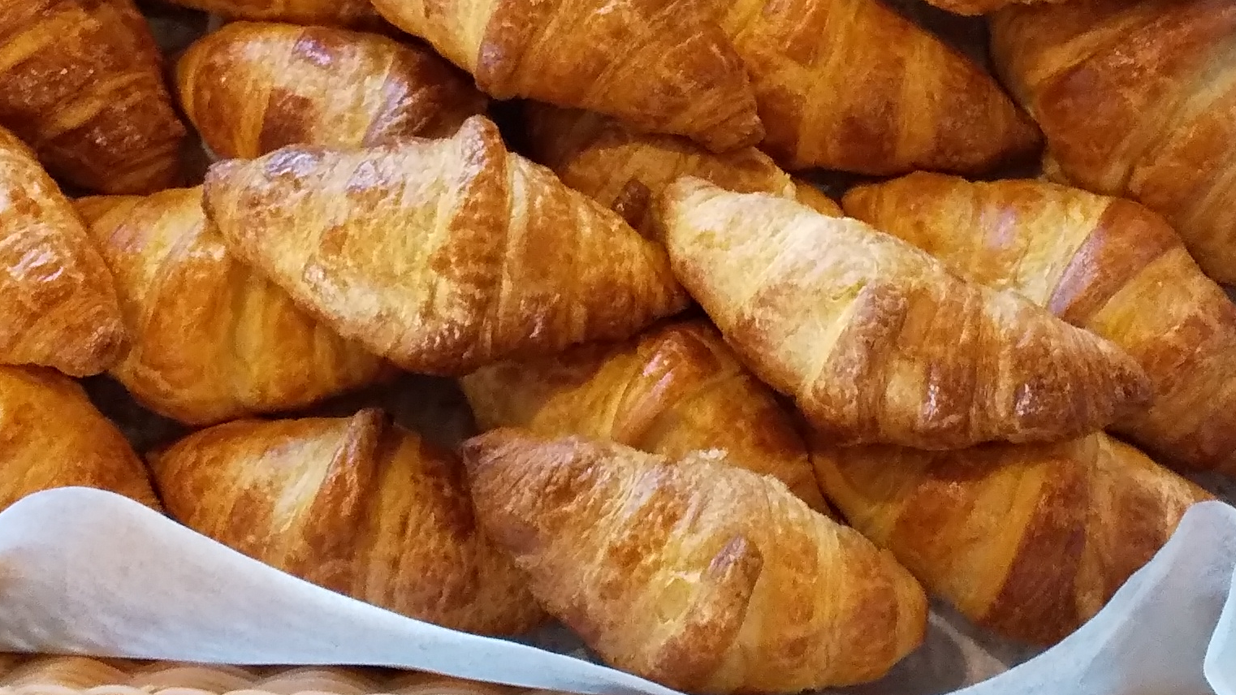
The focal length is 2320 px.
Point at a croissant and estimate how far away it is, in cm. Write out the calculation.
Pixel: (888, 332)
Opposite edges: (670, 244), (1128, 416)
Apparent size = sqrt((1128 - 670)^2 + (416 - 244)^2) = 489 px
Physical size ≈ 9.6 cm
Distance = focal length * physical size / apparent size = 2320 * 9.6 / 489 = 45.5 cm
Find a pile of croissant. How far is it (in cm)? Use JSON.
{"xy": [611, 189], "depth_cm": 50.1}
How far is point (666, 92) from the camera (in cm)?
48.2
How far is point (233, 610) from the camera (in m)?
0.441
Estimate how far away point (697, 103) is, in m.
0.484
